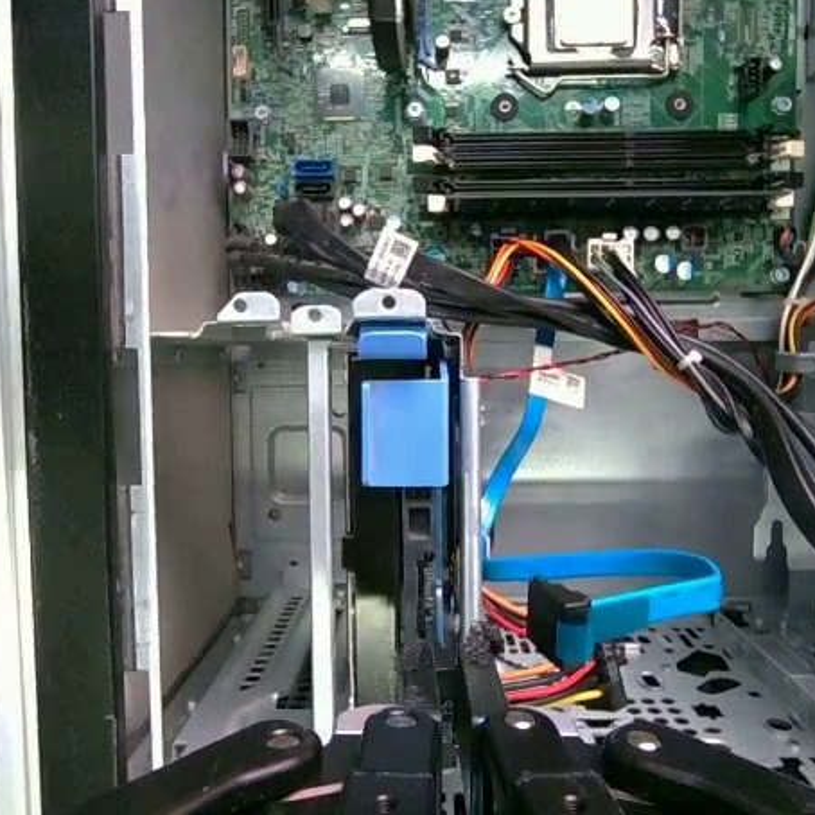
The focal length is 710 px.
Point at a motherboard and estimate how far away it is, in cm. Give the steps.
Position in the image: (596, 105)
Edge pixels: (230, 123), (796, 123)
Size in pixels = 796 - 230 = 566 px
Physical size ≈ 24.0 cm
Distance = focal length × physical size / size in pixels = 710 × 24.0 / 566 = 30.1 cm
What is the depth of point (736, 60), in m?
0.301
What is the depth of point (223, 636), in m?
0.286
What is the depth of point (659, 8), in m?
0.298
